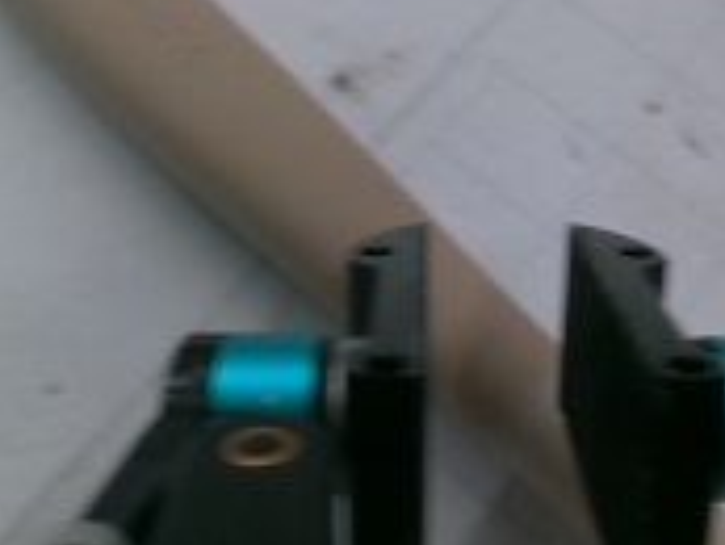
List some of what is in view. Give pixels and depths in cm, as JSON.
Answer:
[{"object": "beige slotted spoon", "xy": [215, 102], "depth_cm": 11.0}]

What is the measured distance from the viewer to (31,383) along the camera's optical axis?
125 mm

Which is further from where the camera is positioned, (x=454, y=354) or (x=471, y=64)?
(x=471, y=64)

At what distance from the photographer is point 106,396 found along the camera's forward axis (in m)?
0.125

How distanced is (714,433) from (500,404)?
3.3 centimetres

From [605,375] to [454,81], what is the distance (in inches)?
3.10

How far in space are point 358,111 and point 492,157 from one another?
2.3 centimetres

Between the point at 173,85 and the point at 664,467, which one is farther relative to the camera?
the point at 173,85

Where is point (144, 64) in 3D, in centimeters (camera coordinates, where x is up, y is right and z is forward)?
(2.6, -2.7, 11.4)

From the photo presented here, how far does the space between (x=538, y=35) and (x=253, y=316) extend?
71 millimetres

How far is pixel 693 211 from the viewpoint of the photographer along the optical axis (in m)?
0.143

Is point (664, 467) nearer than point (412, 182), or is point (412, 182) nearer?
point (664, 467)

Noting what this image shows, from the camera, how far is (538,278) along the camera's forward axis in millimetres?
136

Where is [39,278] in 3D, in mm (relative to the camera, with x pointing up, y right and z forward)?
(-1, -46, 131)

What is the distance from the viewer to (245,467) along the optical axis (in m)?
0.065

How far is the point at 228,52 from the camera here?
0.116 m

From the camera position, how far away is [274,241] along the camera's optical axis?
11.0 centimetres

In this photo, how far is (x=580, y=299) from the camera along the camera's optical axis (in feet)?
0.298
